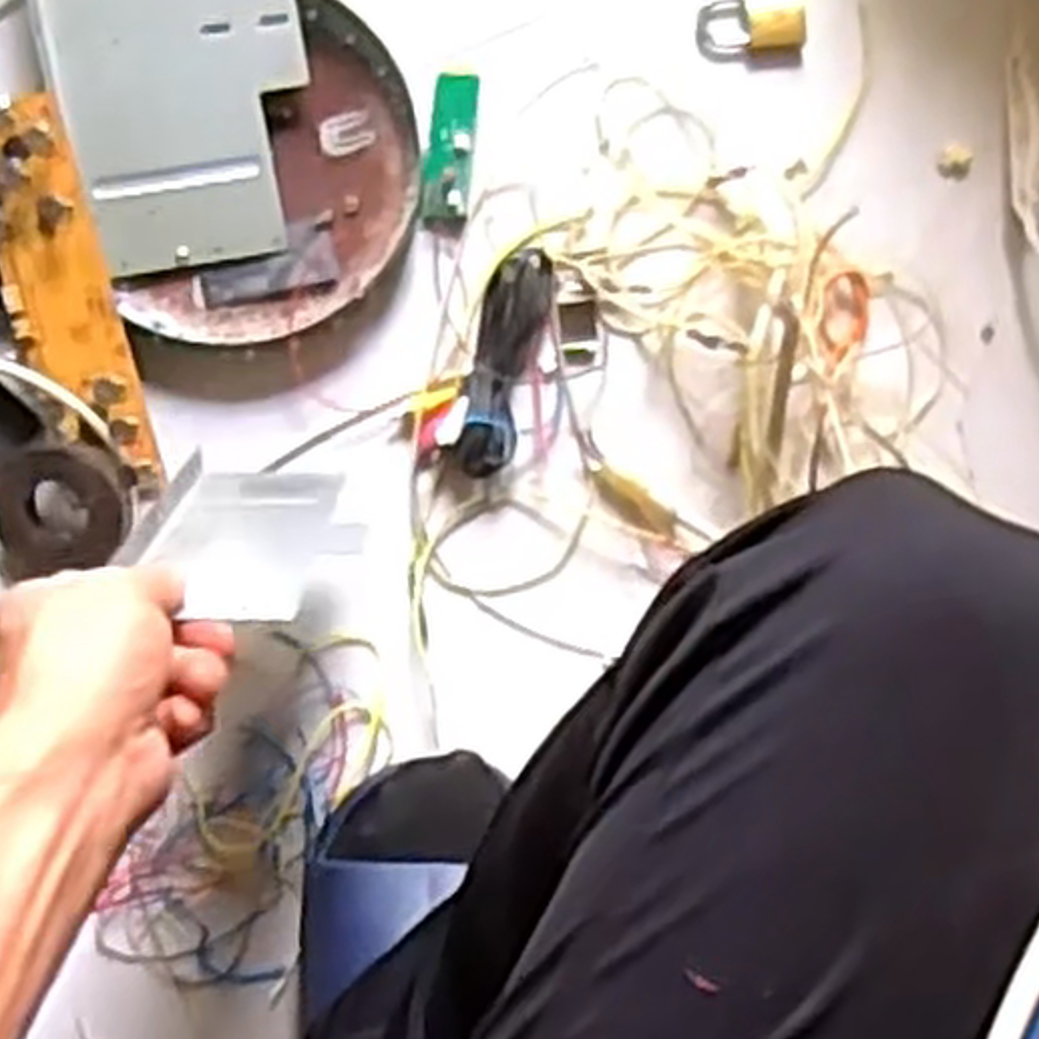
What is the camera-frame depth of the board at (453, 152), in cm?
78.6
